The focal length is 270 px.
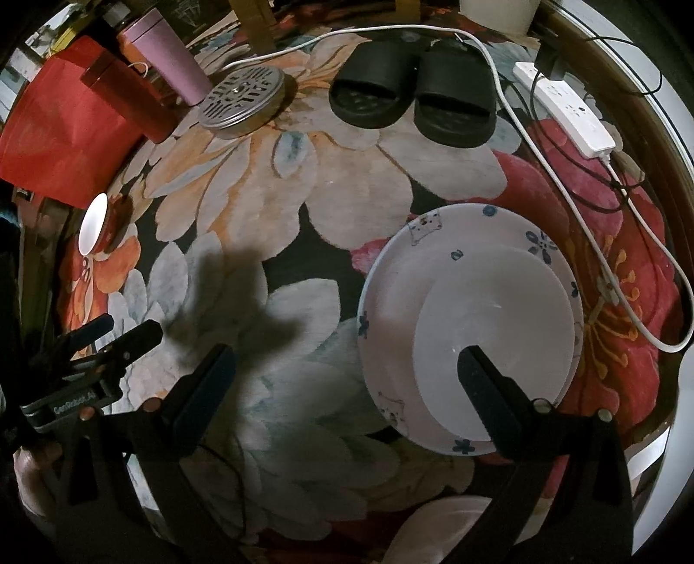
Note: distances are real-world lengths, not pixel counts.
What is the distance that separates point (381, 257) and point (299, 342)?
116 mm

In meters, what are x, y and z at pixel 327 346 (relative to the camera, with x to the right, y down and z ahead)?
(-0.014, 0.064, 0.235)

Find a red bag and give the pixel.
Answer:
(60, 134)

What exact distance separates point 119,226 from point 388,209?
43.7 cm

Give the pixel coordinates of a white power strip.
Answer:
[568,113]

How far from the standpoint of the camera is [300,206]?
0.269 meters

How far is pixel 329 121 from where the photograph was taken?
0.288 meters

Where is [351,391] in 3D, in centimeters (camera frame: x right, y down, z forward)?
(0.8, 10.3, 22.3)

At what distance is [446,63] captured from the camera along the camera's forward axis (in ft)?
0.727

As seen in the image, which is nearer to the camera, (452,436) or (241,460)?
(452,436)

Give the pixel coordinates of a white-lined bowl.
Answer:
(495, 321)

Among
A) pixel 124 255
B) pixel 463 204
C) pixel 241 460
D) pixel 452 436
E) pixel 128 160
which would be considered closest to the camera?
pixel 452 436

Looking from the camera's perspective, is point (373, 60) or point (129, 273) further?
point (129, 273)

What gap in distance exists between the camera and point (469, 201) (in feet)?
0.782

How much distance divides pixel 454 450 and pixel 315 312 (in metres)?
0.167

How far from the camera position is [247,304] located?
25.8 cm

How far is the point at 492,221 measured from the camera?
183 mm

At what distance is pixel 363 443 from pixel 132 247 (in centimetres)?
40.9

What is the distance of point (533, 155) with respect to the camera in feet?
0.767

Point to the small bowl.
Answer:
(93,223)

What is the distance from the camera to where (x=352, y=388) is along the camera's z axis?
0.223 meters
